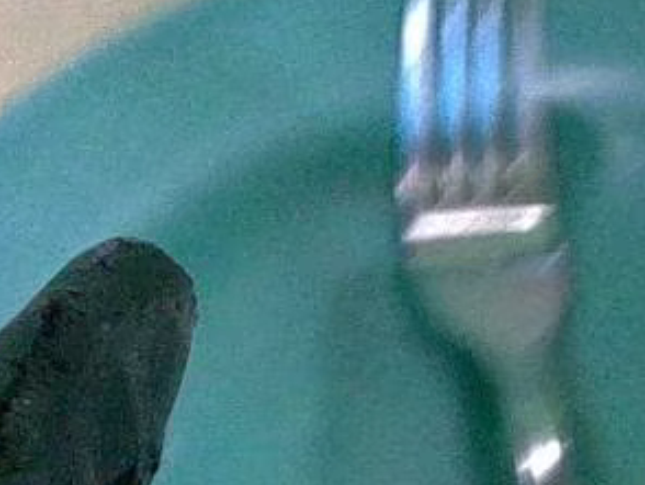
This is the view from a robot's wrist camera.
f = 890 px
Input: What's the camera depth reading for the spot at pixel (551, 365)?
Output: 12.8 cm.
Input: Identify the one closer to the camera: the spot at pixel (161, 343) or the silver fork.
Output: The spot at pixel (161, 343).
